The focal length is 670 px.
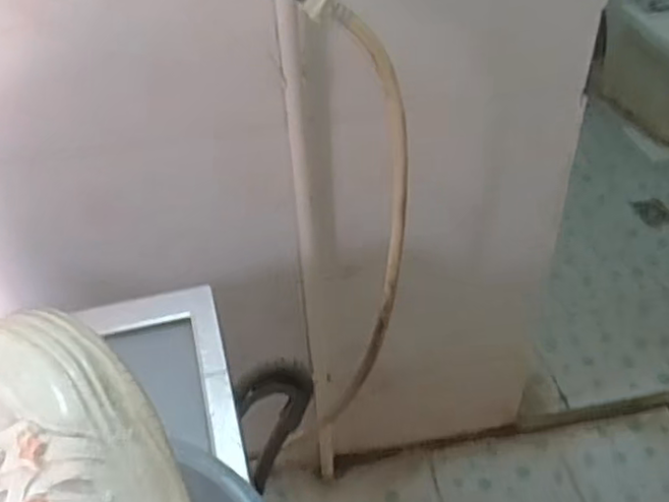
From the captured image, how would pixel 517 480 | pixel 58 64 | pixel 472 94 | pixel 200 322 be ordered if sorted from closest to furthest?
pixel 200 322 → pixel 58 64 → pixel 472 94 → pixel 517 480

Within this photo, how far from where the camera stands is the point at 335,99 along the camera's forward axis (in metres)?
0.94

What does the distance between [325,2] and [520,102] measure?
48.0 cm

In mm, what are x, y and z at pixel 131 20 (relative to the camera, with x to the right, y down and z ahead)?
(-251, -285, 818)

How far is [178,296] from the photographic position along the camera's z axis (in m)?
0.74

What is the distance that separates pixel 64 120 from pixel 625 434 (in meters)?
1.42

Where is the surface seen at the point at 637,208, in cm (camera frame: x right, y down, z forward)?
(99.6, -14.1, 218.9)

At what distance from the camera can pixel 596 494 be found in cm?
147.4

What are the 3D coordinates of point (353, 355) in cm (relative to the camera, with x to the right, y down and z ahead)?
(3.6, 19.7, 125.5)

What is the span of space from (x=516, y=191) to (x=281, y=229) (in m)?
0.40

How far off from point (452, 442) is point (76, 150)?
1077 millimetres

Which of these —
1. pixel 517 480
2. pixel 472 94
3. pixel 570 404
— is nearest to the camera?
pixel 472 94

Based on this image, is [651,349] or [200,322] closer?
[200,322]

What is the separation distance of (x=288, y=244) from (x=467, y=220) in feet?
1.03

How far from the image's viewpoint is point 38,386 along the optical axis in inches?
12.38

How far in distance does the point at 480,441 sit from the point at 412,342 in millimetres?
430

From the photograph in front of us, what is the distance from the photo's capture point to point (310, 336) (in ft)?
4.03

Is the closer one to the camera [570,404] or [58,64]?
[58,64]

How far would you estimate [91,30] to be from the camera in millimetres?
818

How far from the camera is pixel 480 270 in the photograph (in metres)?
1.20

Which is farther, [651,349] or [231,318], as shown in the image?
[651,349]

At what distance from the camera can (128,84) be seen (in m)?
0.88

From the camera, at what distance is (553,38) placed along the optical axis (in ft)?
3.18
